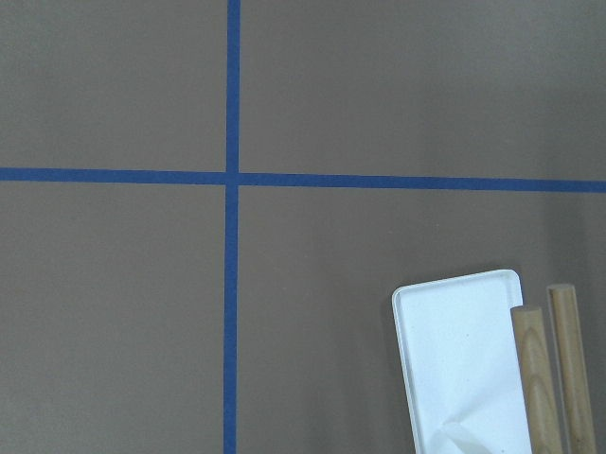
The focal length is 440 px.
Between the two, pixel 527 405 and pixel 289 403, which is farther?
pixel 289 403

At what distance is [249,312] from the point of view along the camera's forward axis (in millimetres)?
345

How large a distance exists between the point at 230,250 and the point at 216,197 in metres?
0.043

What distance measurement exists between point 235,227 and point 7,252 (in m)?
0.171

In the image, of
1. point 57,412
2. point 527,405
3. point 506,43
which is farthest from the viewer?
point 506,43

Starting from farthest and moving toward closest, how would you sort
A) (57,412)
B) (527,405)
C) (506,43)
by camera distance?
(506,43) → (57,412) → (527,405)

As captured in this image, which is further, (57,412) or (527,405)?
(57,412)

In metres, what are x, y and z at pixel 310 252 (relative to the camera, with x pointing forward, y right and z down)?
(0.349, 0.005, 0.018)

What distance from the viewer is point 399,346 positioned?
1.162 ft

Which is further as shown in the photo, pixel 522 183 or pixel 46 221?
pixel 522 183

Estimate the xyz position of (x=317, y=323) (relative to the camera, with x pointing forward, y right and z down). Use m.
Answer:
(0.349, 0.011, 0.075)

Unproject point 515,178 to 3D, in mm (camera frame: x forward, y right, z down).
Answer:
(365, 176, -43)

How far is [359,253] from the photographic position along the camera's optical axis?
0.353 metres

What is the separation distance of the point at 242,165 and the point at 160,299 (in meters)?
0.121

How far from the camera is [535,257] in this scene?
14.39 inches

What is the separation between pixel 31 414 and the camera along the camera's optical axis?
329mm

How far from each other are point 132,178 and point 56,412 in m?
0.186

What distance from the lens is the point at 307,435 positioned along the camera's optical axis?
1.140ft

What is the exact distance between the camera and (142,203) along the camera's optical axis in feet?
1.111

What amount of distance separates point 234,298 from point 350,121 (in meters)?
0.168

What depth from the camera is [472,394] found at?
1.171ft

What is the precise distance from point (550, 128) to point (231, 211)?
273mm

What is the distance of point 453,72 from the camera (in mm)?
361
